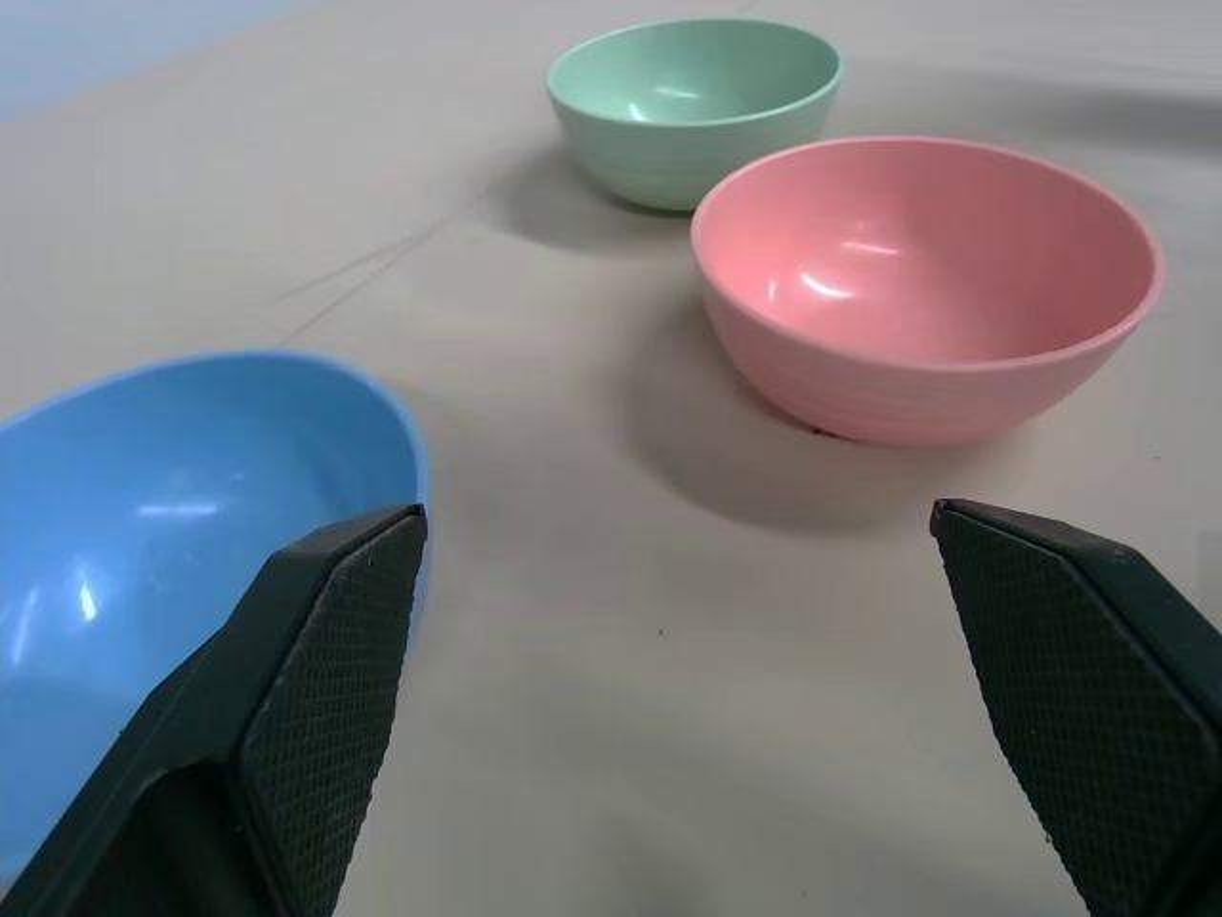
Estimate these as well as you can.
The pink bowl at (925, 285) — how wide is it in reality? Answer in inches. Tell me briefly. Maybe 4.6 inches.
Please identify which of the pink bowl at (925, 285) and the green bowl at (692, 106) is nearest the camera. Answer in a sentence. It's the pink bowl.
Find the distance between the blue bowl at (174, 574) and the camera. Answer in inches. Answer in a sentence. The depth is 8.4 inches.
